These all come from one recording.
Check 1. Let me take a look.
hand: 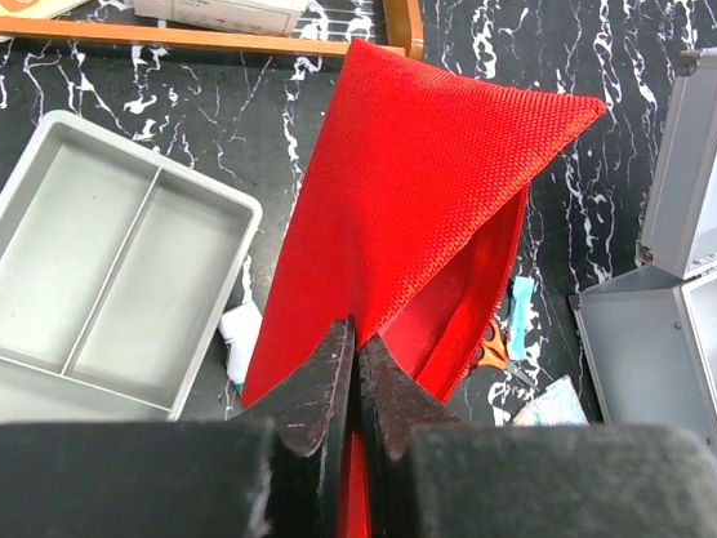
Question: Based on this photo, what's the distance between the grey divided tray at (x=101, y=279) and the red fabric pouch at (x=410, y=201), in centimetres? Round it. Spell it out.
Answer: twenty-seven centimetres

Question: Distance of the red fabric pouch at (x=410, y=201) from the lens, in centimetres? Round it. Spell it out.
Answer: fourteen centimetres

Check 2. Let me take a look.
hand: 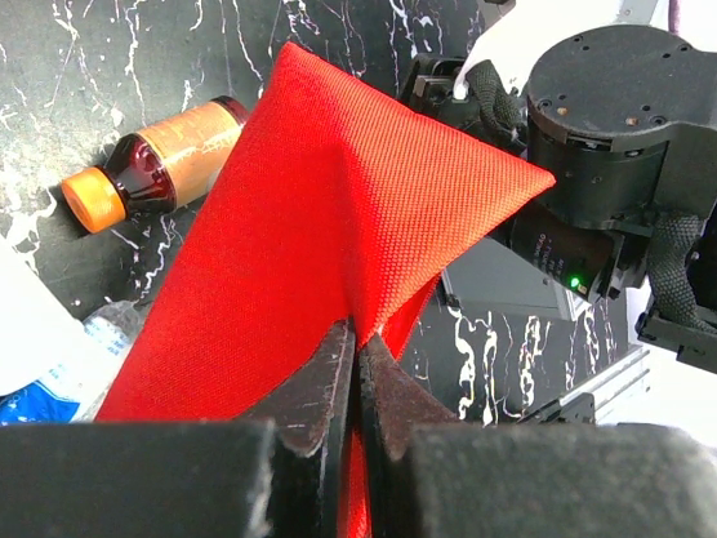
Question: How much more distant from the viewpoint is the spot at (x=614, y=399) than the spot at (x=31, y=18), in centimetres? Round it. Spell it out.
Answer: forty-five centimetres

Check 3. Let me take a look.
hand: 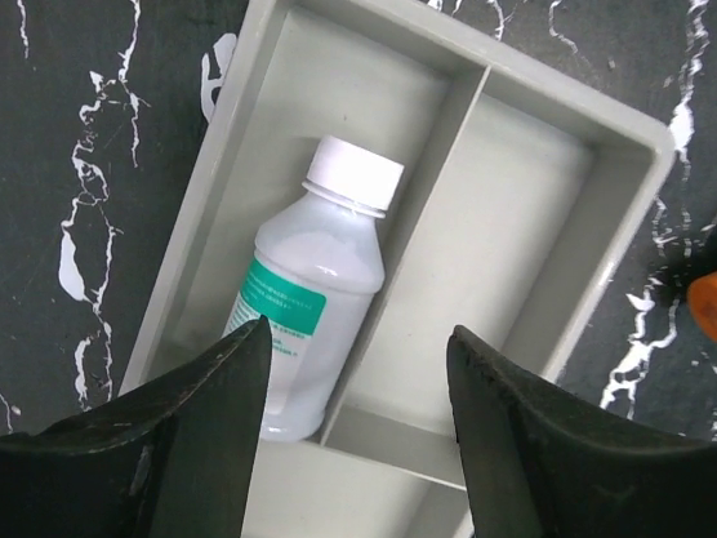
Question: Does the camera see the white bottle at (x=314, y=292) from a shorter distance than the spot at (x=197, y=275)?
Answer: yes

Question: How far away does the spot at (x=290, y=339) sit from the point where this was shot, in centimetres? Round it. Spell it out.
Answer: sixteen centimetres

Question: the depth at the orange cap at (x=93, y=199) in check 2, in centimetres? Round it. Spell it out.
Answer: twenty-three centimetres

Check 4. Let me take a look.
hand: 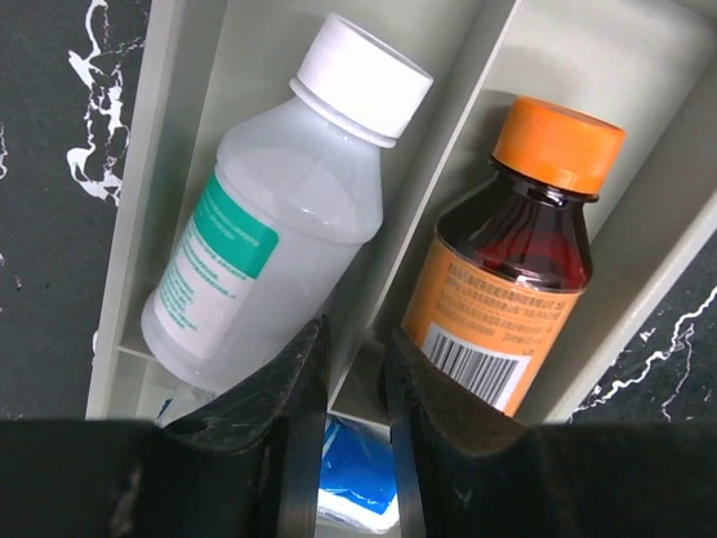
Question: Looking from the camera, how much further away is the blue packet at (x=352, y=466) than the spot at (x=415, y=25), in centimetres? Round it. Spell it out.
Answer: five centimetres

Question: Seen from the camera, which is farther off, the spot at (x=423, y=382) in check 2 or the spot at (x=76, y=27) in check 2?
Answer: the spot at (x=423, y=382) in check 2

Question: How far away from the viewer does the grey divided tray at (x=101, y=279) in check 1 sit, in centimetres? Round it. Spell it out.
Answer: thirty-three centimetres

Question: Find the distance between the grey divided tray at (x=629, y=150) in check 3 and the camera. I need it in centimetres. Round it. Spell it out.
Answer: seventeen centimetres

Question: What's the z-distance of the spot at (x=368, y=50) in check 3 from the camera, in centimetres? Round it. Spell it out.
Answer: eighteen centimetres

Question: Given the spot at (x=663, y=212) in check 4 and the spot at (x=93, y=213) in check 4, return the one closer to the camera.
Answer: the spot at (x=663, y=212) in check 4

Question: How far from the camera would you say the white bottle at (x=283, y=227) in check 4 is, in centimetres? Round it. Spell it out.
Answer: twelve centimetres

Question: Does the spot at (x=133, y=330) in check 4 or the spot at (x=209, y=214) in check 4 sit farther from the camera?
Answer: the spot at (x=133, y=330) in check 4

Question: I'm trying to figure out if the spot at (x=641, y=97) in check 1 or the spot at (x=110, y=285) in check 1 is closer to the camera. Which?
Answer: the spot at (x=110, y=285) in check 1

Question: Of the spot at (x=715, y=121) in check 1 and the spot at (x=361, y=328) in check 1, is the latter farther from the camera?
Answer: no

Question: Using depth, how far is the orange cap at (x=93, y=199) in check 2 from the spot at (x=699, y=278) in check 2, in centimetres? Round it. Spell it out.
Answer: twenty-seven centimetres

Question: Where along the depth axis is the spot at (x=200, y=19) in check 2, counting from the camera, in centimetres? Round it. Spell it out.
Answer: thirty centimetres

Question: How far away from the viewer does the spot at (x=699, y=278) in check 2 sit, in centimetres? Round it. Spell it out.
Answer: twenty centimetres

